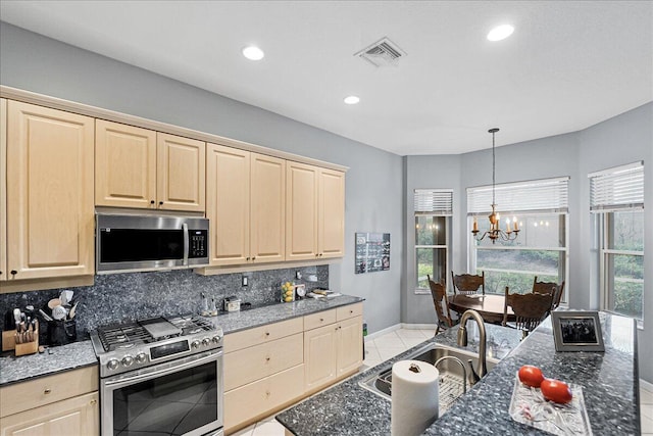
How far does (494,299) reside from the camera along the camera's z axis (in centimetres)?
421

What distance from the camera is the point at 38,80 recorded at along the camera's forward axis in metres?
2.21

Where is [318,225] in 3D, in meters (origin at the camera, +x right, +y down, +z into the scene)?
(-0.09, 0.08, 3.61)

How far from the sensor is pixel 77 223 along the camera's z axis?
2082 millimetres

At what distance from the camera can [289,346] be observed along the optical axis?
2.91 meters

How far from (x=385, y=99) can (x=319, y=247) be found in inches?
69.3

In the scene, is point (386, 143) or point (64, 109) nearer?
point (64, 109)

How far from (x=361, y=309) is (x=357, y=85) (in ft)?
8.13

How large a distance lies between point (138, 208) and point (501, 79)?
3246mm

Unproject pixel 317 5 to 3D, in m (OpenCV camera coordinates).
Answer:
(-0.05, -1.30, 1.91)

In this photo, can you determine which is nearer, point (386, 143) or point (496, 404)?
point (496, 404)

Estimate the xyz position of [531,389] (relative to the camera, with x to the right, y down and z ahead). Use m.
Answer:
(0.72, 0.60, 1.09)

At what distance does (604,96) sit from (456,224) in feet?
8.74

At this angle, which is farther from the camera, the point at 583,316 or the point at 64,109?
the point at 64,109

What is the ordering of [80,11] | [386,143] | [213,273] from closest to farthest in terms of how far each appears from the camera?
[80,11], [213,273], [386,143]

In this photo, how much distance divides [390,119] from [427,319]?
3411mm

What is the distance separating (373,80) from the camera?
2.83 metres

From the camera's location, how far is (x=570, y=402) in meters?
1.02

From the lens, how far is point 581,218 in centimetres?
421

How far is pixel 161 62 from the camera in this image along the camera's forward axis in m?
2.57

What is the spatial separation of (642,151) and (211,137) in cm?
449

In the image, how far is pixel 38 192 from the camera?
6.42 ft

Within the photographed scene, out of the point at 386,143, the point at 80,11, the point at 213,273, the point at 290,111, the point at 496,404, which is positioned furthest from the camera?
the point at 386,143
